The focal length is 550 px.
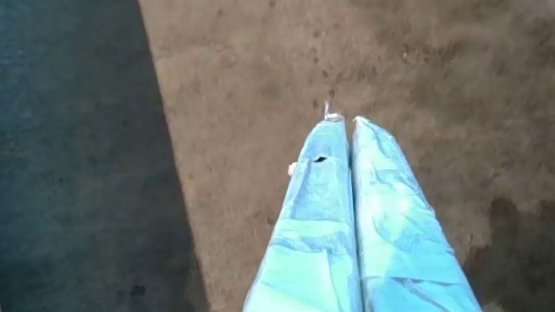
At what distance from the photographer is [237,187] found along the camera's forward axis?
0.568 m

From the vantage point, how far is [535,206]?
1.807 ft

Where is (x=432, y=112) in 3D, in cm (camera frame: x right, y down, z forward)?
(15.8, -4.4, 55.5)

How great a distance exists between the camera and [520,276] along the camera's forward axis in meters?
0.553

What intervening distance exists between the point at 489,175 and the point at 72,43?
0.450m

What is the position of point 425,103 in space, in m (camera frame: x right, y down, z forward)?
(0.150, -0.053, 0.556)

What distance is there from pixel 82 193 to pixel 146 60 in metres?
0.153

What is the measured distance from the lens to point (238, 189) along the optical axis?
56.8 centimetres

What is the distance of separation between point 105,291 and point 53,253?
67 mm

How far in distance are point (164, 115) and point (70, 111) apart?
0.322ft

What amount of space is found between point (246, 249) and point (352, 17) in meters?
0.261

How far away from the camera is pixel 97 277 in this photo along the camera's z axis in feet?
1.888

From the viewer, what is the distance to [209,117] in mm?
569

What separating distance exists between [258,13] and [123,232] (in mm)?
265

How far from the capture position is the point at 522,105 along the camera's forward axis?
55.0 cm

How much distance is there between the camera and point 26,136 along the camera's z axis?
57.9 centimetres

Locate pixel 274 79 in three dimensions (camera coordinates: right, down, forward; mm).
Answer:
(-3, -78, 565)

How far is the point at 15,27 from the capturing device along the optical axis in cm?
57.9
